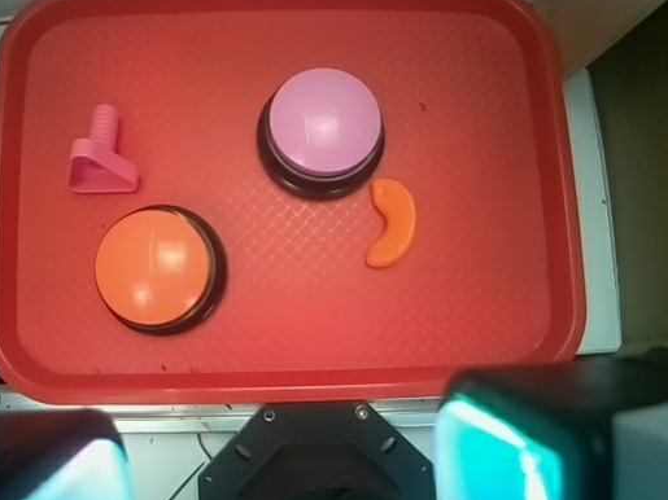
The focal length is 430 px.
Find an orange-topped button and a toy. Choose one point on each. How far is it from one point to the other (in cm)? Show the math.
Orange-topped button: pixel (155, 268), depth ≈ 25.5 cm
Toy: pixel (103, 159), depth ≈ 26.3 cm
Gap in the image plane ≈ 7.7 cm
Depth gap = 26.3 - 25.5 = 0.8 cm
Straight-line distance = √(gap in the image plane² + depth gap²) = √(7.7² + 0.8²) = 7.7 cm
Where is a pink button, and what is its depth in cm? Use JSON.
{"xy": [322, 127], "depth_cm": 26.4}
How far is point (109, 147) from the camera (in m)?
0.282
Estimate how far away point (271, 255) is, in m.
0.293
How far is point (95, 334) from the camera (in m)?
0.287
